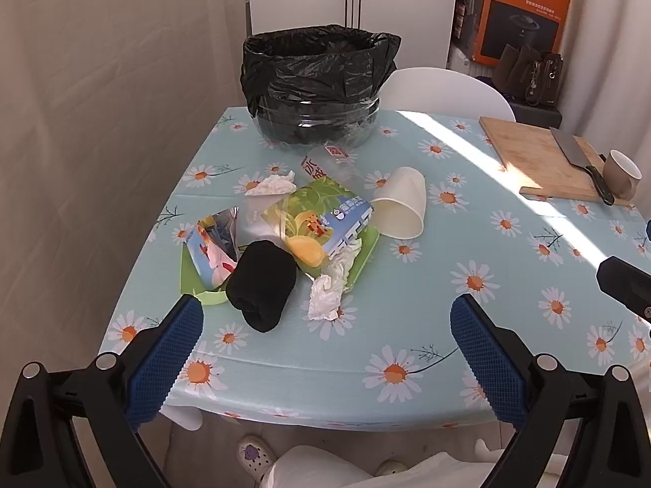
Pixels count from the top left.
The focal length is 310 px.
In a top-to-bottom list of what's in the photo, would the rolled black sock seen at (262, 280) be placed after the white paper cup?
Answer:
Yes.
Would it be false to say the rolled black sock seen at (262, 280) is to the left of the white paper cup from the camera's view?
Answer:
No.
